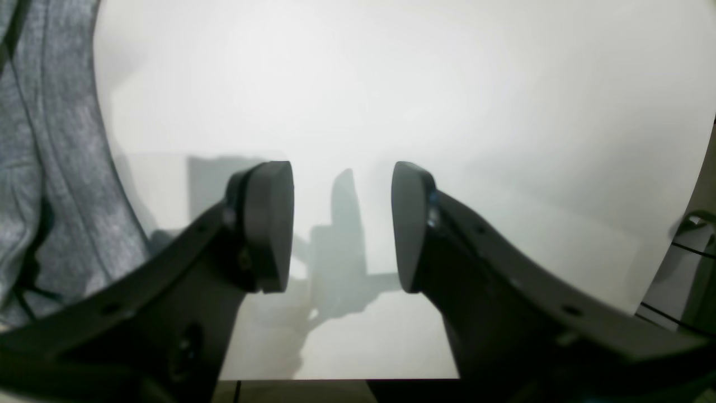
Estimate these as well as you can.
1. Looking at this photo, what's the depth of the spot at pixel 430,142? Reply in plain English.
Estimated at 16.2 cm.
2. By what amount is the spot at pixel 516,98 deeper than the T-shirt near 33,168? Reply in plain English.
by 5.7 cm
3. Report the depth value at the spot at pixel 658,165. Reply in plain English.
About 23.1 cm from the camera.
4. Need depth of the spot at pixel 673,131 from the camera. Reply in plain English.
22.2 cm.
